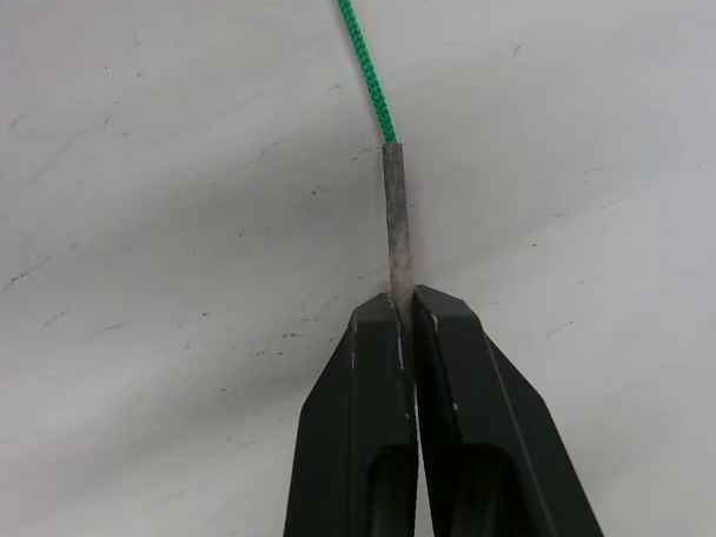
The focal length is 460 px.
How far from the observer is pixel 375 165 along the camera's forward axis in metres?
0.108

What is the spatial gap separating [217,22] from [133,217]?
0.148 feet

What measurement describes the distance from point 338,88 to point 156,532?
0.354ft

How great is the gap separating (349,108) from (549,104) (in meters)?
0.054

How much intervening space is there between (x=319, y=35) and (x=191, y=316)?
0.225 feet

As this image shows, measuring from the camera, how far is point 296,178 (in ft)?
0.339

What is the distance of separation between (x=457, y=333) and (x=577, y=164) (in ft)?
0.246

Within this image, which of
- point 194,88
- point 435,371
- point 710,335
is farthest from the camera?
point 710,335

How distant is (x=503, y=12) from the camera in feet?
0.374

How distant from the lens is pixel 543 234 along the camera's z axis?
119 mm

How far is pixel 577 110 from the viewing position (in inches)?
4.79

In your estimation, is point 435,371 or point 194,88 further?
point 194,88

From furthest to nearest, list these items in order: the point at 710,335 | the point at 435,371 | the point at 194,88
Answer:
the point at 710,335 > the point at 194,88 > the point at 435,371

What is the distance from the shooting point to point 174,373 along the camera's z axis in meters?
0.101

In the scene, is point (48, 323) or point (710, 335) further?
point (710, 335)

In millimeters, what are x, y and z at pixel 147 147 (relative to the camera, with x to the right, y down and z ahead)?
(-44, -25, 97)

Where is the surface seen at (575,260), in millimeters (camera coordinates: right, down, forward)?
(58, -2, 123)

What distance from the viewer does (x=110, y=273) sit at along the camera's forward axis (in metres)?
0.098

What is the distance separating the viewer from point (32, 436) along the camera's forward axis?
0.319ft

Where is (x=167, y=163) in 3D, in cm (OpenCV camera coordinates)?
(-4.0, -2.2, 9.8)

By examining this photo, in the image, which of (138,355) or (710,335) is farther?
(710,335)

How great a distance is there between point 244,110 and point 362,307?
5.2 centimetres

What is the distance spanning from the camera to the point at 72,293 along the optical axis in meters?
0.096
